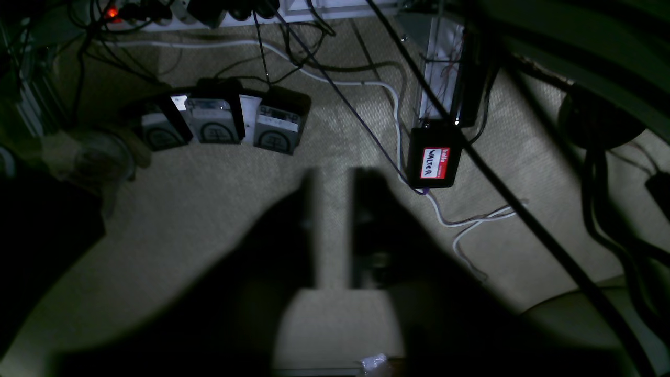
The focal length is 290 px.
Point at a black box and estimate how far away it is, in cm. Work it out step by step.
Location: (435, 157)
Edge pixels: (408, 156), (459, 156)
Span in the image = 459 − 408 = 51 px
True span ≈ 10.2 cm
Depth = focal length × true span / span in the image = 290 × 10.2 / 51 = 58.0 cm
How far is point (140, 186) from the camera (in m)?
0.710
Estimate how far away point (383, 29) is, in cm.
48.9
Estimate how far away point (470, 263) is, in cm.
86.9
